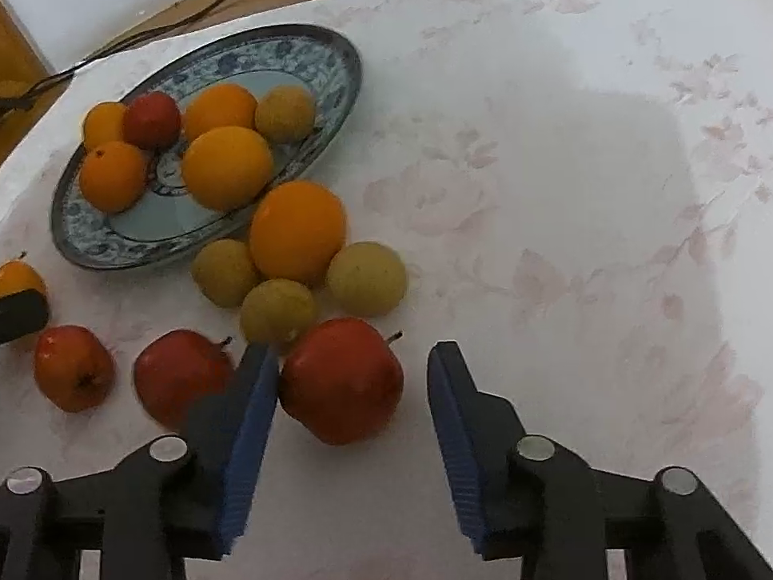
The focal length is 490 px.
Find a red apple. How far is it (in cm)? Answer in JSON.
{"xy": [343, 376], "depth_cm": 11.1}
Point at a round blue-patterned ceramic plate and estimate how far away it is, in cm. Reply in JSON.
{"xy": [165, 224], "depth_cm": 20.8}
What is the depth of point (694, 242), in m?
0.130
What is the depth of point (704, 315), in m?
0.115
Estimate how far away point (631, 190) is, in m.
0.150
